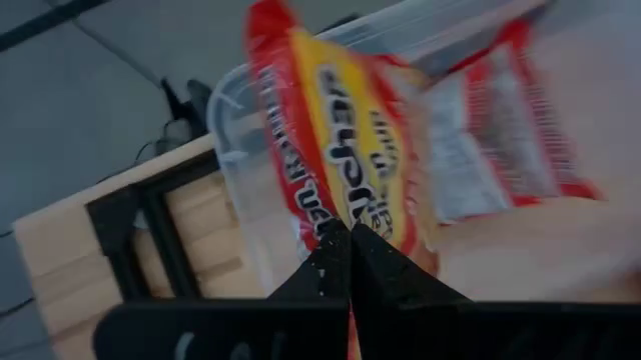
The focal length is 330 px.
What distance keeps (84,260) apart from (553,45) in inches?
21.70

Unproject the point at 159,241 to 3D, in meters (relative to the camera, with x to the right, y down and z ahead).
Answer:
(-0.175, 0.063, 0.347)

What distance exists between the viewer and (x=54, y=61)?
128.5 centimetres

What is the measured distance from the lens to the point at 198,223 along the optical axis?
351mm

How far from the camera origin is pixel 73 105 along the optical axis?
4.161ft

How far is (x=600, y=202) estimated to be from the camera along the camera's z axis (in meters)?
0.316

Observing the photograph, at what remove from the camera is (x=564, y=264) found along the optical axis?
0.316m

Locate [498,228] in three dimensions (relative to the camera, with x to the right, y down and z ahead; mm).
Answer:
(176, 46, 323)

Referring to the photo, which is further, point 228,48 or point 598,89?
point 228,48

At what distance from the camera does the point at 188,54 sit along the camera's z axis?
48.87 inches

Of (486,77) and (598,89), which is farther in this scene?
(598,89)

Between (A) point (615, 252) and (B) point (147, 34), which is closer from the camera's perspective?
(A) point (615, 252)

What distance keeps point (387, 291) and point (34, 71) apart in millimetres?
1762

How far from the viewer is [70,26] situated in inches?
50.44

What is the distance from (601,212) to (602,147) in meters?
0.064

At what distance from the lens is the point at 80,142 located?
1.257m

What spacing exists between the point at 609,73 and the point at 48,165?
166.2 cm

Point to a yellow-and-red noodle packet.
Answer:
(345, 164)
